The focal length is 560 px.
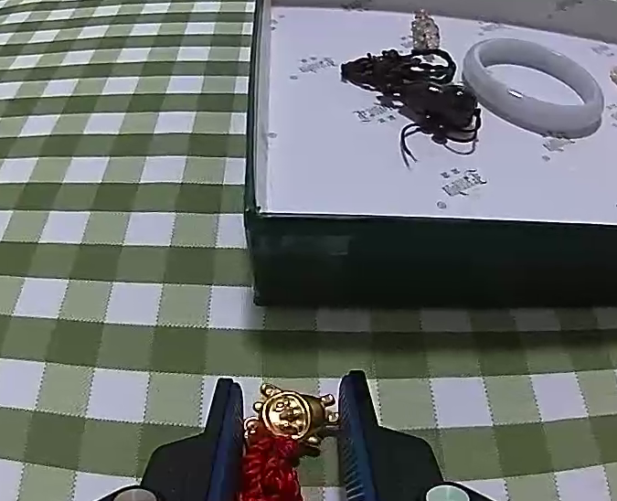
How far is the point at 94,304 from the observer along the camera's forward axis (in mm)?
149

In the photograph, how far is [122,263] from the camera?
16.0cm

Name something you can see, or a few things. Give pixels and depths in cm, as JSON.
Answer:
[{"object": "gold charm", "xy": [285, 421], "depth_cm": 12.3}]

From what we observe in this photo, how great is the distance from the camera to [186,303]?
153 mm

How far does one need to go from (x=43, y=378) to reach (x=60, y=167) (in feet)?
0.29

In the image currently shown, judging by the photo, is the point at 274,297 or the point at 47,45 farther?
the point at 47,45

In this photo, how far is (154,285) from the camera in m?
0.16

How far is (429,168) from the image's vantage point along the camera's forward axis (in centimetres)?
19.6

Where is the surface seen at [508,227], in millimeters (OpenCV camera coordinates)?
(48, -6, 128)

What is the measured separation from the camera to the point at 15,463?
115mm

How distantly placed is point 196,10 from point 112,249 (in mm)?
178

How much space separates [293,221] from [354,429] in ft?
0.16

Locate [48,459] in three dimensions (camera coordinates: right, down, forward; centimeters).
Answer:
(-6.2, 5.0, 11.8)

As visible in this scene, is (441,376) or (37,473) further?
(441,376)

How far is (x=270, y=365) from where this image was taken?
14.1 cm

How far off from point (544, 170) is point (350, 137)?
7.6 centimetres

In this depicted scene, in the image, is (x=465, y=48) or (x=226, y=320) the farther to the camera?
(x=465, y=48)

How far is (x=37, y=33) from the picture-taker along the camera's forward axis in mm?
266
